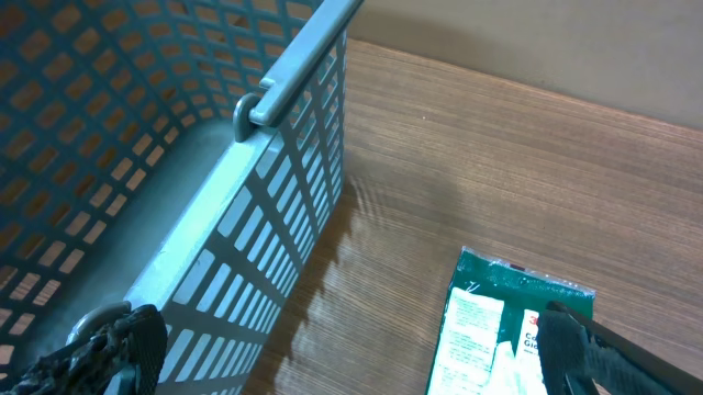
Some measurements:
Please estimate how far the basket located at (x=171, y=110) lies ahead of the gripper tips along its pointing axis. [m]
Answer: Around 0.376m
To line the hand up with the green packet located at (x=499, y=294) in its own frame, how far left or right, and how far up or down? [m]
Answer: Right 0.149m, down 0.174m
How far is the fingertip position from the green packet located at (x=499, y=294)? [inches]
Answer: Around 12.3in
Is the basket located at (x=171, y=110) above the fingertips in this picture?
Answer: Yes
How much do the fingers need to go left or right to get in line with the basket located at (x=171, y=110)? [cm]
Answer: Left 22.7cm
